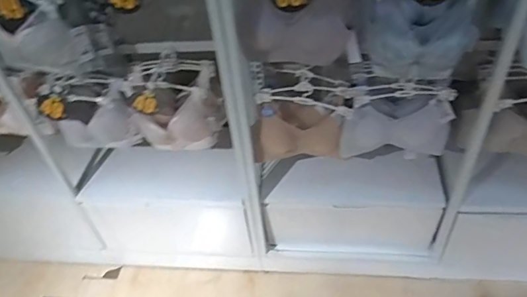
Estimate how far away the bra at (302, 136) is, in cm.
131.7
